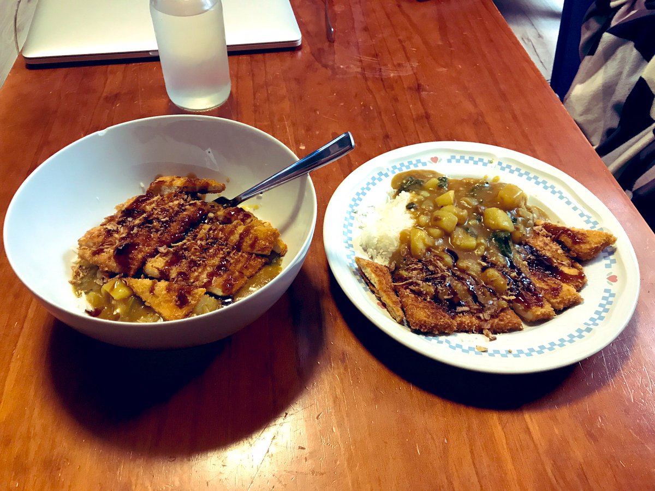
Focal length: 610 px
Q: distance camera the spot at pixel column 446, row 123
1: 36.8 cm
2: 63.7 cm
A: 2
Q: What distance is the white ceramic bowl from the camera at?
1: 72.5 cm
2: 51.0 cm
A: 2
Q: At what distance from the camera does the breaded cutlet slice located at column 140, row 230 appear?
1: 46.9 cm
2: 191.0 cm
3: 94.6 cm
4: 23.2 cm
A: 1
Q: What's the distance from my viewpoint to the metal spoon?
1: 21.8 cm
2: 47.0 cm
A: 2
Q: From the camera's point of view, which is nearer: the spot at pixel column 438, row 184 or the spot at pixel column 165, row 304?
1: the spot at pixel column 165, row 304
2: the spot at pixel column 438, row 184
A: 1
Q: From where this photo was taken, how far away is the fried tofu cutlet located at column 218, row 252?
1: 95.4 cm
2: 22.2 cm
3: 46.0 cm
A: 3
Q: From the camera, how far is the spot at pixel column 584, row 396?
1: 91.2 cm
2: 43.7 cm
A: 2
